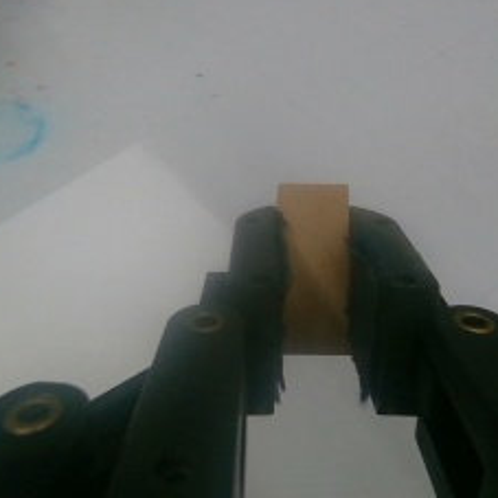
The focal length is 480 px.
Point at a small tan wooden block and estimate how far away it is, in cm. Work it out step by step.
Location: (312, 262)
Opposite edges: (313, 185), (313, 354)
Apparent size = 354 − 185 = 169 px
Actual size ≈ 3.8 cm
Depth = focal length × actual size ÷ apparent size = 480 × 3.8 ÷ 169 = 10.8 cm
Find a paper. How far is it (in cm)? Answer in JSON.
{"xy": [29, 301], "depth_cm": 20.5}
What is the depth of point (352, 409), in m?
0.18
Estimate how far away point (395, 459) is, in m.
0.18
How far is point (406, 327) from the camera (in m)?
0.08
